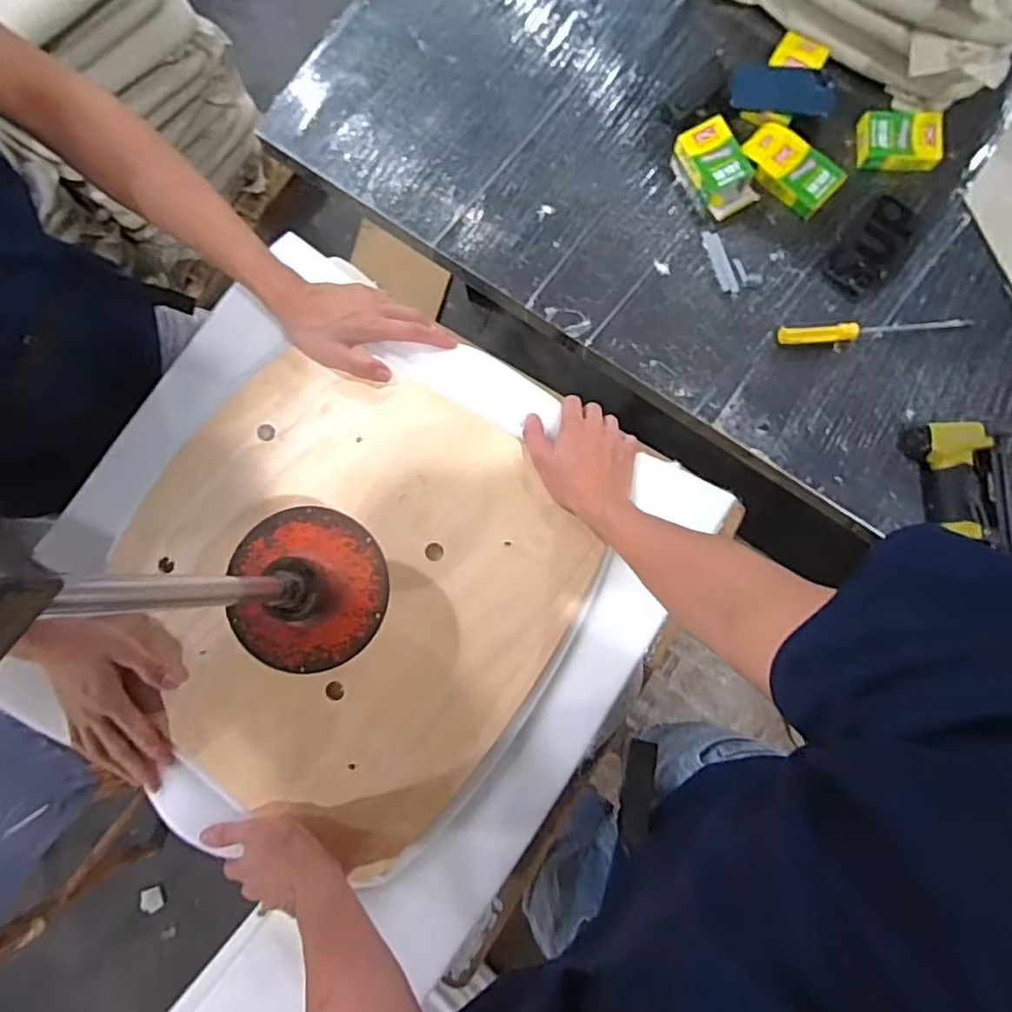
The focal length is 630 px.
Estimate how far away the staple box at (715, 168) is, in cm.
101.1
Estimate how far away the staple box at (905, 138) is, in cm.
100.4
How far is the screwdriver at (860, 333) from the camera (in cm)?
97.7
